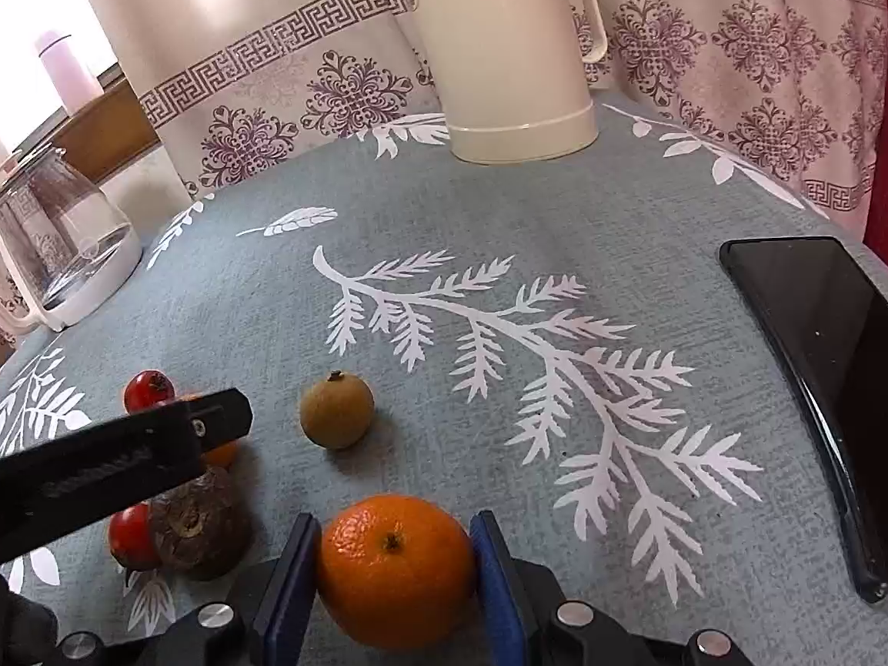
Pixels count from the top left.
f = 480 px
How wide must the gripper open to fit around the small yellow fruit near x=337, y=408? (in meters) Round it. I'd estimate 0.03 meters.
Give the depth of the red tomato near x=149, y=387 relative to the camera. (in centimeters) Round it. 23 centimeters from the camera.
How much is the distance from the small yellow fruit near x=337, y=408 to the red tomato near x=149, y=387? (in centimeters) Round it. Just about 13 centimeters.
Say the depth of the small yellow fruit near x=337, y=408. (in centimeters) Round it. It's roughly 17 centimeters from the lens.
